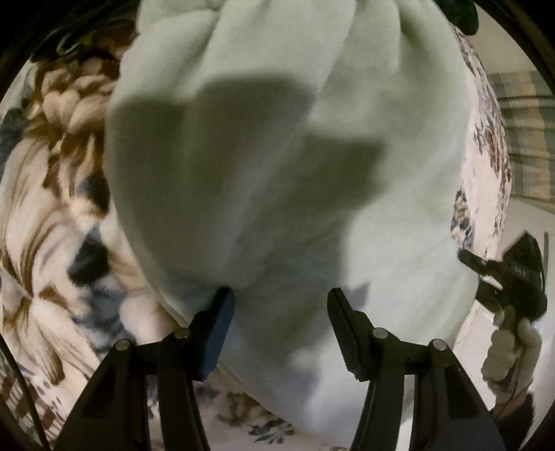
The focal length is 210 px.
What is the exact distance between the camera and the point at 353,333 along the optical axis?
7.7 centimetres

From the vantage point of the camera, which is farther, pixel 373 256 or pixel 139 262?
pixel 373 256

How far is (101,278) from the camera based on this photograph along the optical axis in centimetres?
7.7

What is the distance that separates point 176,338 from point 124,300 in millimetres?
43

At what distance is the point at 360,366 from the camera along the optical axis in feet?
0.21

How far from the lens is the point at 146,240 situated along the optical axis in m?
0.08

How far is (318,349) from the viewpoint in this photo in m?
0.14

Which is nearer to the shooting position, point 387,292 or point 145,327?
point 145,327

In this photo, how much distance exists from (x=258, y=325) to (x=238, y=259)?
44 millimetres

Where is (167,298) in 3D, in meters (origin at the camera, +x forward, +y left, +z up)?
(0.092, 0.056, -0.031)

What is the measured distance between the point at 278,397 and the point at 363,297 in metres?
0.10

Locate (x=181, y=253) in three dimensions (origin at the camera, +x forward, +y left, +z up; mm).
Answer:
(89, 44, -8)

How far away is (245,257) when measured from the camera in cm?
10.8

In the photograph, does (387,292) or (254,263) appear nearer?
(254,263)

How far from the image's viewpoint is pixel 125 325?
0.280 ft

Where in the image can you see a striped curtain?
[527,138]

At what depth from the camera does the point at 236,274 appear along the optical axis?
10.9 cm

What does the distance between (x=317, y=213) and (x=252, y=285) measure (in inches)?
2.14
